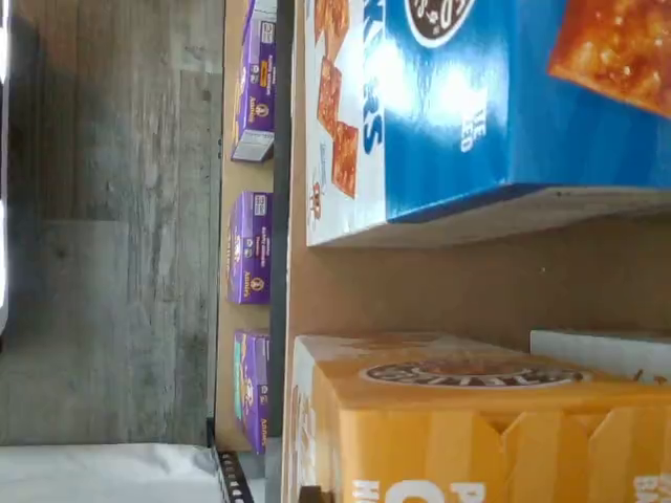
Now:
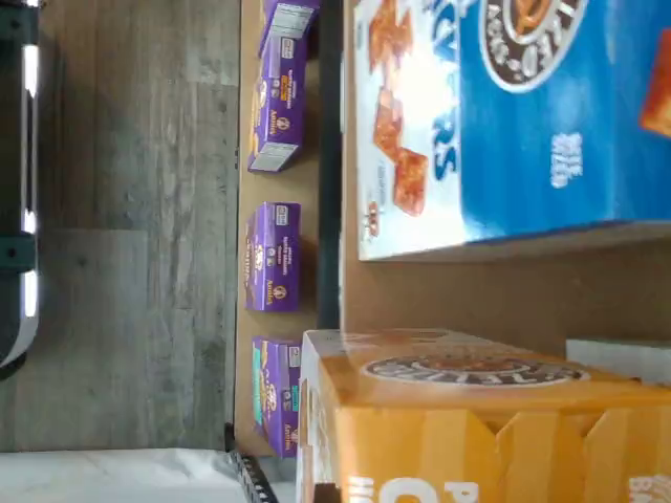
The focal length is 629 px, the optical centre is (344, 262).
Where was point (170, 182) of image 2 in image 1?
[152, 173]
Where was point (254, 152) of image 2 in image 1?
[235, 141]
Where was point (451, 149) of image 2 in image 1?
[377, 118]
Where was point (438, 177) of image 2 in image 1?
[367, 150]
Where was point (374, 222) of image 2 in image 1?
[318, 204]
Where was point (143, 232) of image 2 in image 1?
[123, 223]
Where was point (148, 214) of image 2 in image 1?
[129, 204]
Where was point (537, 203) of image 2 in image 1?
[448, 171]
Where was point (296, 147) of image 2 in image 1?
[274, 134]
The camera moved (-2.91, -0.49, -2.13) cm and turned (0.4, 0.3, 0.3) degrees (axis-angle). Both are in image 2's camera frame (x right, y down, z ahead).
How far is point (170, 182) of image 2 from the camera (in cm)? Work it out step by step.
Same point in image 1: (152, 173)
Lens distortion: small
With the camera's turn undone = (152, 173) rotated by (-0.4, -0.3, -0.3) degrees = (148, 178)
Shift in x = 148 - 170 = -22 px
Pixels from centre = 148 - 344 = -196 px
Depth = (focal length * move right - pixels from centre * move ahead) / shift = (629 * (-2.91) - (-196) * (-2.13)) / (-22) = (-1830.39 - 417.48) / (-22) = -2247.87 / (-22) = 102.2 cm
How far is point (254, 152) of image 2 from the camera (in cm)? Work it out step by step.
Same point in image 1: (235, 141)
Lens distortion: small
With the camera's turn undone = (235, 141) rotated by (-0.4, -0.3, -0.3) degrees = (231, 146)
Shift in x = 231 - 254 = -23 px
Pixels from centre = 231 - 344 = -113 px
Depth = (focal length * move right - pixels from centre * move ahead) / shift = (629 * (-2.91) - (-113) * (-2.13)) / (-23) = (-1830.39 - 240.69) / (-23) = -2071.08 / (-23) = 90.0 cm
